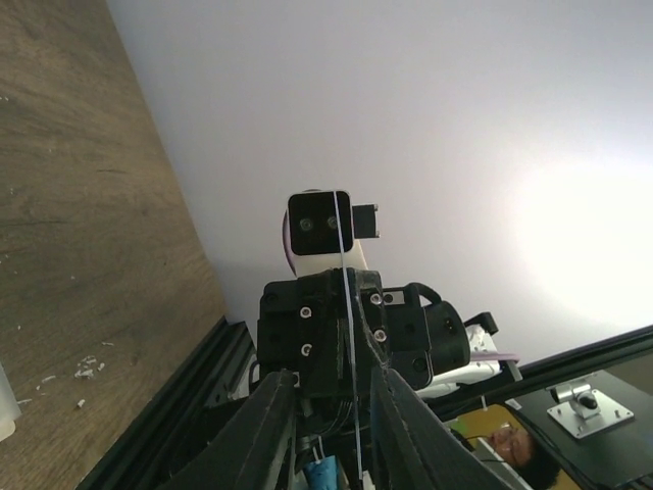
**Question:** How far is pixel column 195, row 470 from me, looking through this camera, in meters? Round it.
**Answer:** About 0.05 m

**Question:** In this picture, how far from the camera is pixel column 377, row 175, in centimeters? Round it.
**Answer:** About 73 cm

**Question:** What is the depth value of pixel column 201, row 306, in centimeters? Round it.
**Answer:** About 61 cm

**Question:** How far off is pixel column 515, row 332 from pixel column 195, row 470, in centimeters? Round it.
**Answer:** About 82 cm

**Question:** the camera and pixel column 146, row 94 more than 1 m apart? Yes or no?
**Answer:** No

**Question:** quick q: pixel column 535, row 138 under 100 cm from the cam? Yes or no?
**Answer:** Yes

